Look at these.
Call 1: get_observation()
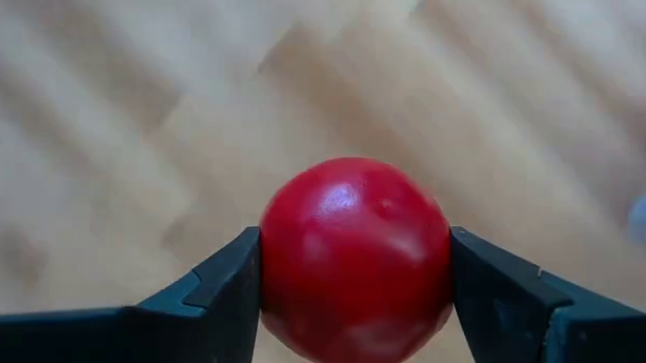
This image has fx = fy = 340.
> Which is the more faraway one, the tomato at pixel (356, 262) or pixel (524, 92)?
Pixel (524, 92).
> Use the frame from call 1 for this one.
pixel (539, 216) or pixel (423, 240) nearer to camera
Pixel (423, 240).
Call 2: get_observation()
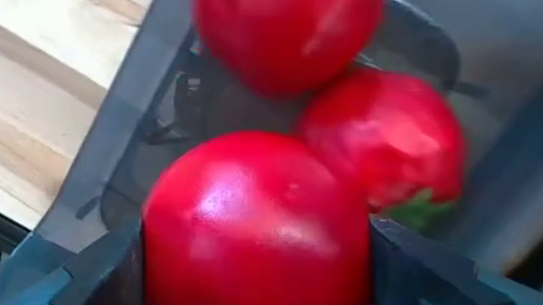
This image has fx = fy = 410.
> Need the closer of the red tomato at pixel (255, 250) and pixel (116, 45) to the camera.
The red tomato at pixel (255, 250).
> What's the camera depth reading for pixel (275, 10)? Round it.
12 centimetres.
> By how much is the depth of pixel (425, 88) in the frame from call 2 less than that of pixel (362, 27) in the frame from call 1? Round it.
6 centimetres.
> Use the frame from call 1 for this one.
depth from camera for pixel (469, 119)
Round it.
21 centimetres.
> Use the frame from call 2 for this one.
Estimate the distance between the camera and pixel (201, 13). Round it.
14 centimetres.
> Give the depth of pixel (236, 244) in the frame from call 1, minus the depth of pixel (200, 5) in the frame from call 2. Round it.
-5 centimetres.
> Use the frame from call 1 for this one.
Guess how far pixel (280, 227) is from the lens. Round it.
9 centimetres.
